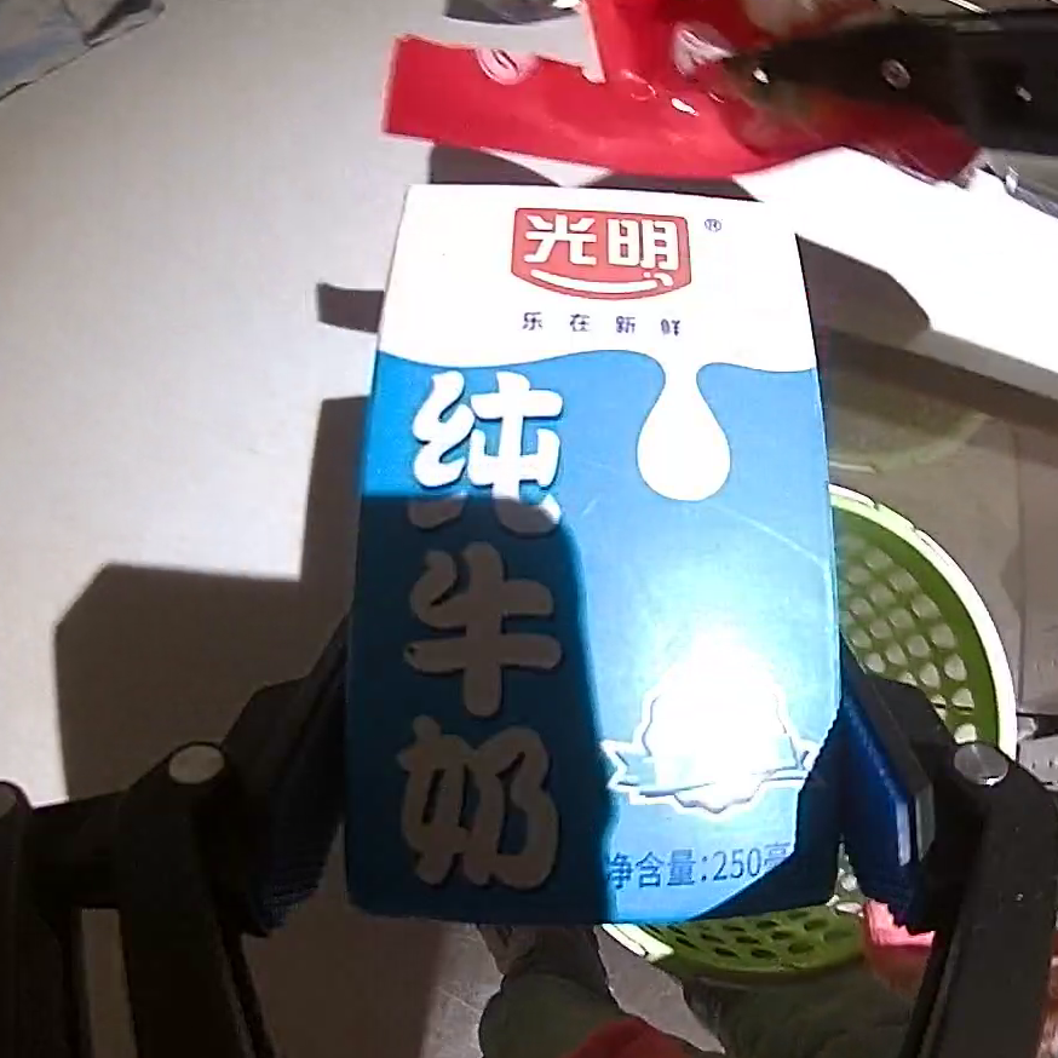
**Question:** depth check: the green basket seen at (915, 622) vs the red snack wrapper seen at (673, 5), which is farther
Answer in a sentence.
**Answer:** Measured from the camera, the farther of the green basket seen at (915, 622) and the red snack wrapper seen at (673, 5) is the green basket.

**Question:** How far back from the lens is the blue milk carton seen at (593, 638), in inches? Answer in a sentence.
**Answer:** The distance between the lens and the blue milk carton seen at (593, 638) is 3.5 in.

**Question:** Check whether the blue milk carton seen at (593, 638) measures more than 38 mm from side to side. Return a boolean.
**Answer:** true

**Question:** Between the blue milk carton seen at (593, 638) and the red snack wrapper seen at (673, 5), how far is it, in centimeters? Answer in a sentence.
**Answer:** In the real scene, the red snack wrapper seen at (673, 5) and the blue milk carton seen at (593, 638) are separated by 12.3 cm, point to point.

